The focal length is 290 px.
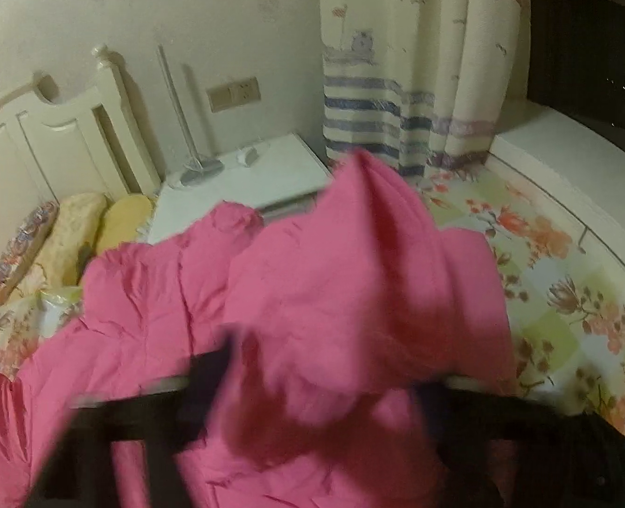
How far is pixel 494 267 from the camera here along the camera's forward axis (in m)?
0.198

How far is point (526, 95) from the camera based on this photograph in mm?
566

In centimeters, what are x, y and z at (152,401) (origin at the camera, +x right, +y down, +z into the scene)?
(-4.7, 4.3, 6.7)

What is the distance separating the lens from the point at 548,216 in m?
0.319

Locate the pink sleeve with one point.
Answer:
(364,285)

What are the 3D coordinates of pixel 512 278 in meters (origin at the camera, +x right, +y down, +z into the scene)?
(0.224, 0.027, 0.266)

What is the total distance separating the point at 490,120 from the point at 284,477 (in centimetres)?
50.3

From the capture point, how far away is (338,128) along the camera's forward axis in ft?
2.409

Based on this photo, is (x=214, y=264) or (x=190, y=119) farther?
(x=190, y=119)

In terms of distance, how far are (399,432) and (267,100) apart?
40.24 inches

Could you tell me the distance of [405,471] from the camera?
127mm

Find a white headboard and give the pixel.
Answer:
(38, 145)

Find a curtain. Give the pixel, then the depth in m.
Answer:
(410,66), 0.465 m

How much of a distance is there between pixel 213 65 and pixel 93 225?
65.3 cm

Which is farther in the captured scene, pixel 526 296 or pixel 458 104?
pixel 458 104

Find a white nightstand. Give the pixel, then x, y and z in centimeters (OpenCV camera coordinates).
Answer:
(242, 178), at (-20.3, -22.0, 80.2)

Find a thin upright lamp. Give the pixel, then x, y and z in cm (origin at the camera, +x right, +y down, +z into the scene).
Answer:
(182,126), at (-41.9, -40.9, 79.4)

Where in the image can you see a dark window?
[597, 52]

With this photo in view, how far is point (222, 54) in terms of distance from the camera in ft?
2.451

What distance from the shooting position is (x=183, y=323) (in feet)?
0.836

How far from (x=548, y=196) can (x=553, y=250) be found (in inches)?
3.78

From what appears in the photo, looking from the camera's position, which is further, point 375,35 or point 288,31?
point 288,31

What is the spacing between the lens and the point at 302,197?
71.3 centimetres
